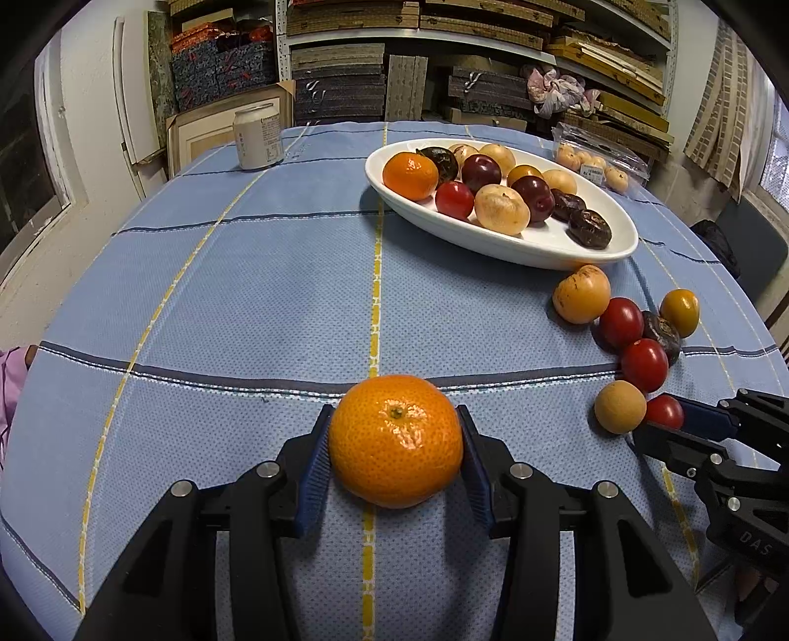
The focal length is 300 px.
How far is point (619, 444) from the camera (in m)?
0.118
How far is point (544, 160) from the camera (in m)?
0.298
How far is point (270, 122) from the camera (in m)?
0.295
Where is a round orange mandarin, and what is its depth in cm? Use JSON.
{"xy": [396, 440], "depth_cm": 8.5}
